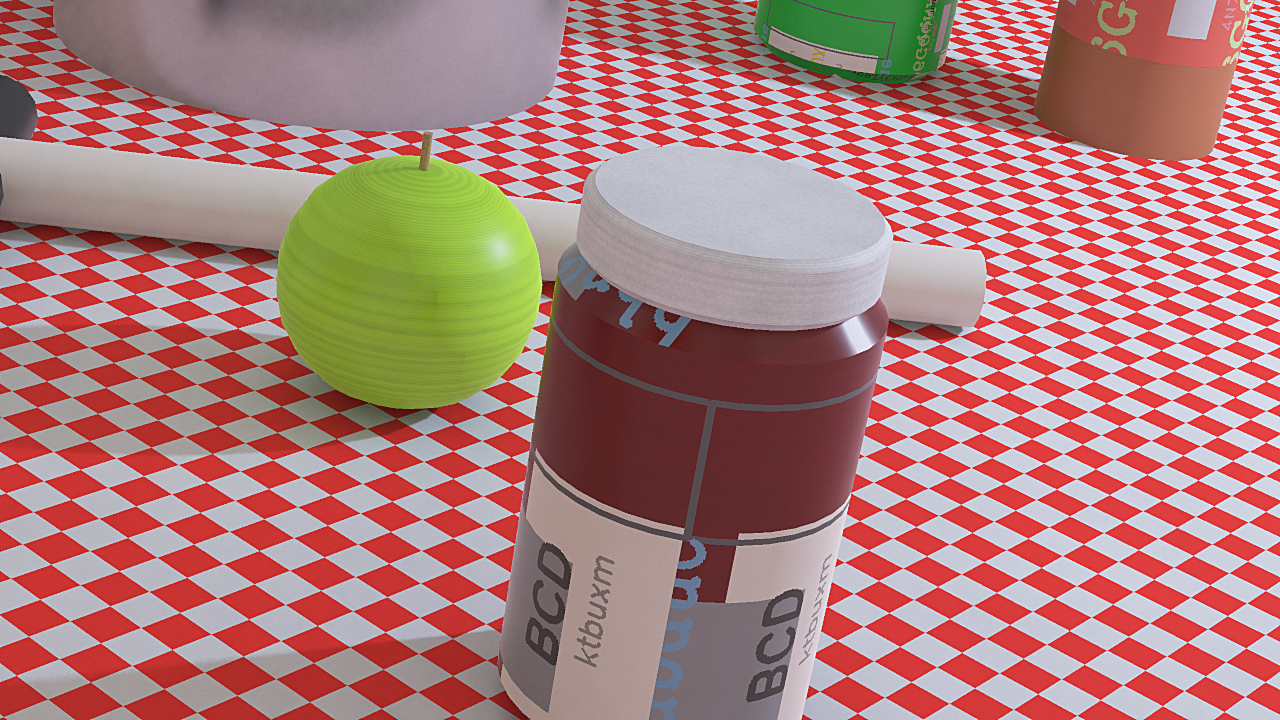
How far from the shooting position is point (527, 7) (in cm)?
84.1

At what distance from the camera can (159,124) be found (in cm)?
79.4

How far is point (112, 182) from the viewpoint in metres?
0.69

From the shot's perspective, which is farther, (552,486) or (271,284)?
(271,284)

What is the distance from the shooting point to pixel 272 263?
27.66 inches

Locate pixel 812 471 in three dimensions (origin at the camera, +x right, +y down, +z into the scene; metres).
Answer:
(0.034, 0.022, 0.462)

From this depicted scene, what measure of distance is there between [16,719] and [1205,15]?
1.960 feet

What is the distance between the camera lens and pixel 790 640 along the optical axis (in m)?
0.48

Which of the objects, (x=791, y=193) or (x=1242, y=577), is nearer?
(x=791, y=193)

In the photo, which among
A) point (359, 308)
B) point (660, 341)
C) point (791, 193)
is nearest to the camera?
point (660, 341)

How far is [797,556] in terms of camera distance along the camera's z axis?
47.1 cm

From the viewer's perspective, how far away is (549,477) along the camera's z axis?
47.4cm

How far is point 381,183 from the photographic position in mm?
601

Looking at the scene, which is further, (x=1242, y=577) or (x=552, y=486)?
(x=1242, y=577)

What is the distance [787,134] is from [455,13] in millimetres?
147

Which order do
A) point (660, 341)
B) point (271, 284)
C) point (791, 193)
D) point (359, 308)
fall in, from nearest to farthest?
1. point (660, 341)
2. point (791, 193)
3. point (359, 308)
4. point (271, 284)

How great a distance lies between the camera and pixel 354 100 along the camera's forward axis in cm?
81.4

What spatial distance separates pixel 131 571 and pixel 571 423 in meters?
0.13

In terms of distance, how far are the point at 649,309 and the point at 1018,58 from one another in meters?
0.63

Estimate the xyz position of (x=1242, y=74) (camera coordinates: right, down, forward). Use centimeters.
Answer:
(27.9, -13.2, 107.3)

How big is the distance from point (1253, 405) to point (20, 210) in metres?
0.38

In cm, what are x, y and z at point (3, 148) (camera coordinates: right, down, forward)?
(-18.9, -6.3, 68.6)

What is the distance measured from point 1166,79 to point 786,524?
1.675 ft
